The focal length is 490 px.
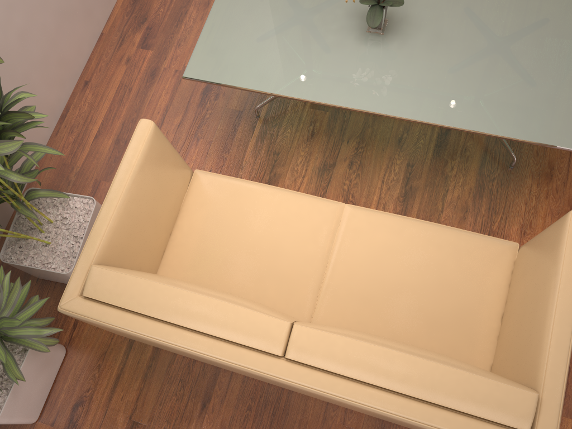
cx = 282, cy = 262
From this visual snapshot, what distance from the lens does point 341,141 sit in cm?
281

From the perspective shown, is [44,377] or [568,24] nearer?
[568,24]

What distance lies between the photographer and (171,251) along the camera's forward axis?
7.55 feet

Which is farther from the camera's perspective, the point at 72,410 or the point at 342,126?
the point at 342,126

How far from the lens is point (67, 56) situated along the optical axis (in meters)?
3.07

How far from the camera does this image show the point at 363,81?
2.26 m

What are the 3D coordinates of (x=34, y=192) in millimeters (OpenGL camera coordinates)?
(-1240, 348, -2470)

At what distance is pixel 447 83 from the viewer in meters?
2.19

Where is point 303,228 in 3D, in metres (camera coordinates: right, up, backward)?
(0.09, 0.15, -2.23)

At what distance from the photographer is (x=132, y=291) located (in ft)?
5.90

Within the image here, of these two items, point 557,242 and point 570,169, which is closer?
point 557,242

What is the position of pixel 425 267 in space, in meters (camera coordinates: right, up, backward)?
(0.61, -0.02, -2.09)

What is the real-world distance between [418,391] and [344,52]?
5.22 feet

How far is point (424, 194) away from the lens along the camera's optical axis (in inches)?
104

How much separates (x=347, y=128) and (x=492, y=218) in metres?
0.94

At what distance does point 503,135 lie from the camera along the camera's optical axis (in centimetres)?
208

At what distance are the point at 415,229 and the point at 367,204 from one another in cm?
56

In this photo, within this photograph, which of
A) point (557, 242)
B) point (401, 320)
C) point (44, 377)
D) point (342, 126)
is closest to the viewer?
point (557, 242)

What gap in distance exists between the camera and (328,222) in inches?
87.7

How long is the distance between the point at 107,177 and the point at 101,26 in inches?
44.9

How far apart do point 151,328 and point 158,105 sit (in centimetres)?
179

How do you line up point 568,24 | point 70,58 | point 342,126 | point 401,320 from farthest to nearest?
1. point 70,58
2. point 342,126
3. point 568,24
4. point 401,320

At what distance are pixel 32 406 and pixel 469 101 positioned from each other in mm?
2534
